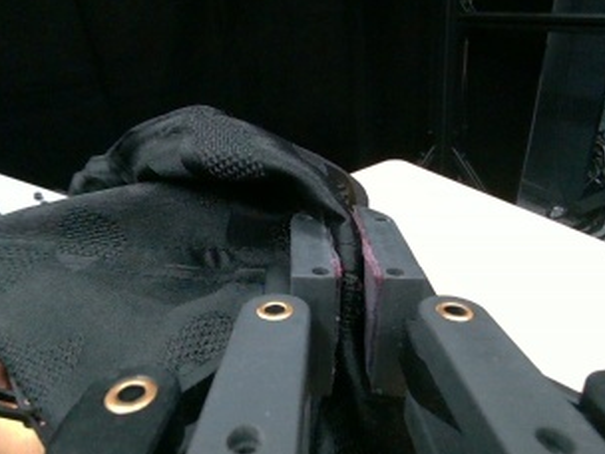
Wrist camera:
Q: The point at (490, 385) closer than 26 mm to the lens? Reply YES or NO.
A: NO
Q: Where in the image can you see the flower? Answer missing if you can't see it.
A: missing
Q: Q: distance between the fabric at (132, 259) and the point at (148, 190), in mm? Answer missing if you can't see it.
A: 20
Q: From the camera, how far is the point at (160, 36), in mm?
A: 1062
